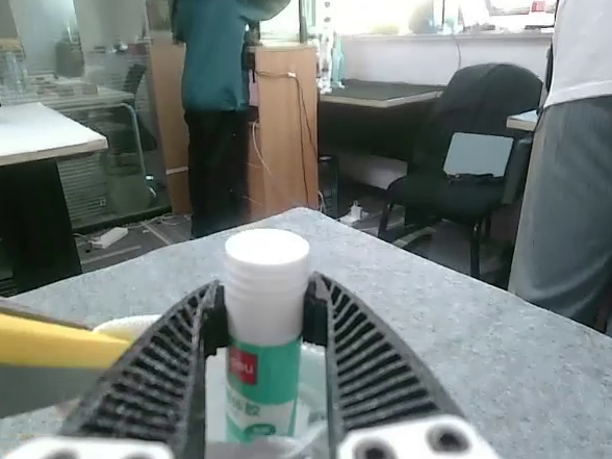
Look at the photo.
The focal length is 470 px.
Quick one: the spot at pixel <53, 86> nearer the lens than the glue stick near <265, 360>?
No.

From the camera, how far is the spot at pixel <115, 23>?
2.17 m.

Find the difference in distance from the camera, the spot at pixel <126, 100> versus the spot at pixel <585, 205>.
1.51 m.

Distance, the glue stick near <265, 360> to the spot at pixel <126, 100>?
2.42 m.

Which of the two, the spot at pixel <403, 382> or the spot at pixel <166, 119>, is further from the camera?
The spot at pixel <166, 119>.

